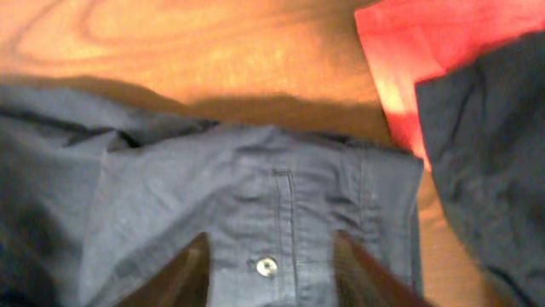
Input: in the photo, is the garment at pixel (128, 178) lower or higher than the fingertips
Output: higher
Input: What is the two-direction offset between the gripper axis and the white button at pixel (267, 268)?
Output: left 0.002 m and down 0.117 m
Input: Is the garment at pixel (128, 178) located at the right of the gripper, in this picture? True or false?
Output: false
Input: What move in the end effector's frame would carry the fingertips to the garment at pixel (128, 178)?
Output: left 0.139 m, down 0.063 m and forward 0.160 m
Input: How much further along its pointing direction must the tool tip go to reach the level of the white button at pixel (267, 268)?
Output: 0.102 m
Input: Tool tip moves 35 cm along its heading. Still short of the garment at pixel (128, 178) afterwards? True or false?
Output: false
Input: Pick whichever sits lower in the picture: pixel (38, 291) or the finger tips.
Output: pixel (38, 291)
